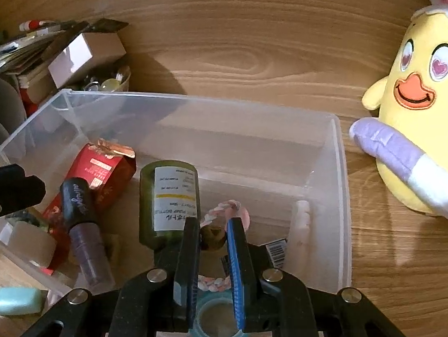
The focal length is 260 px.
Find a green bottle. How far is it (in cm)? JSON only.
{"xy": [169, 184], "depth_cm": 15.7}
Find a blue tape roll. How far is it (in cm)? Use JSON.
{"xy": [208, 300], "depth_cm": 13.3}
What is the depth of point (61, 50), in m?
0.238
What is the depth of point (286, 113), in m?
0.173
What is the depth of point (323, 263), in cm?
11.7
